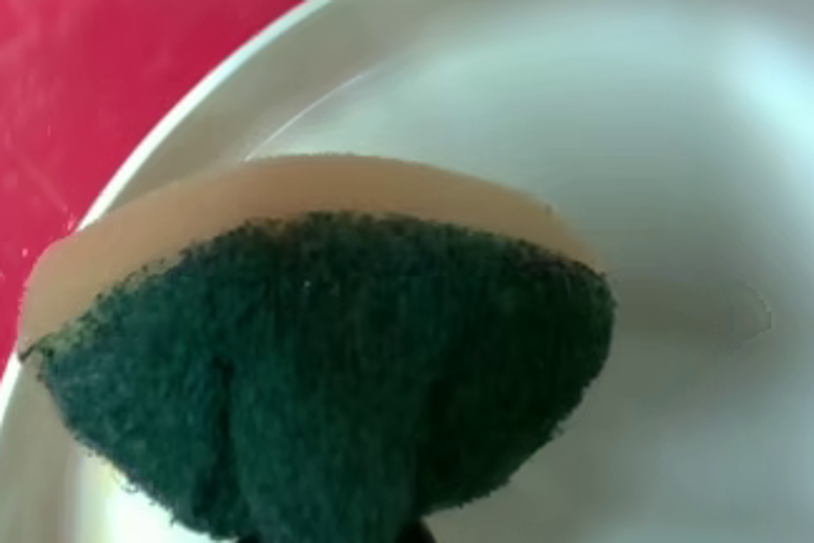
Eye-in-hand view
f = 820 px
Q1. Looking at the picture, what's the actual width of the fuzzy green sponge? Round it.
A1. 4 cm.

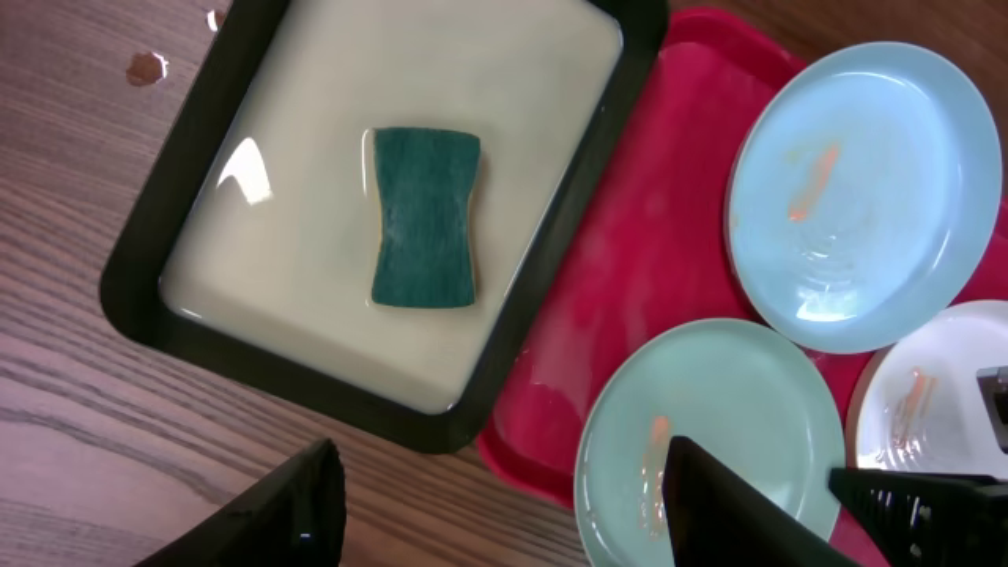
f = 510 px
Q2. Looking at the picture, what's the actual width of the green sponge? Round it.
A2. 4 cm.

